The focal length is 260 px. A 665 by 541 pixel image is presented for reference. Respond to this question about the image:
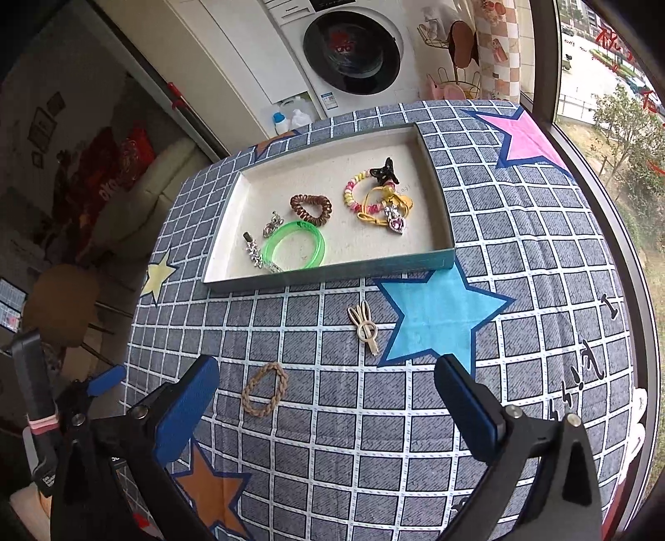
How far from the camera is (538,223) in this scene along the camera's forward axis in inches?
8.02

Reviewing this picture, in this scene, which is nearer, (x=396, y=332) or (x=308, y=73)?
(x=396, y=332)

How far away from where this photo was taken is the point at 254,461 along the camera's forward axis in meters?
0.218

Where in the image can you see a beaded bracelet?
(358, 189)

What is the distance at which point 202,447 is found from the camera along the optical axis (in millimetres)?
244

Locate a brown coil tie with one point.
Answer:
(311,209)

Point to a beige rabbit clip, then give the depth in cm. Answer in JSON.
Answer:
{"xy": [365, 327], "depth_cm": 23.5}

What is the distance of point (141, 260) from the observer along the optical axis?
1.547 metres

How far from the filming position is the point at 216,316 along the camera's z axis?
314 millimetres

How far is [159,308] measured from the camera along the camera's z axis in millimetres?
378

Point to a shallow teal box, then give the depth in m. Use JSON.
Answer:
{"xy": [333, 273], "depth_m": 0.252}

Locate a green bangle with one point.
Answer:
[297, 250]

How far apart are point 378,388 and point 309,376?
0.225ft

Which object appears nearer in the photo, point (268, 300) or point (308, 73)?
point (268, 300)

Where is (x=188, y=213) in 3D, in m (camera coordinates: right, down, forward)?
(-0.286, -0.146, 0.465)

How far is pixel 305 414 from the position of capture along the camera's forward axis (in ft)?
0.731

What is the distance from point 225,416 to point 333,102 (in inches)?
59.43

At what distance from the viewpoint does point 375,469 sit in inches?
7.01

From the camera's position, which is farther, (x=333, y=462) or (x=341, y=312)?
(x=341, y=312)

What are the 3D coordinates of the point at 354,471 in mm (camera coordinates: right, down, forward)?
(26, 167, 183)

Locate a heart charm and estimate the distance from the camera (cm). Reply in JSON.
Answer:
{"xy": [389, 210], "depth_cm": 25.9}

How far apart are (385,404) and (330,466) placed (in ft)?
0.261

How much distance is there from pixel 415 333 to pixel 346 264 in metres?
0.089
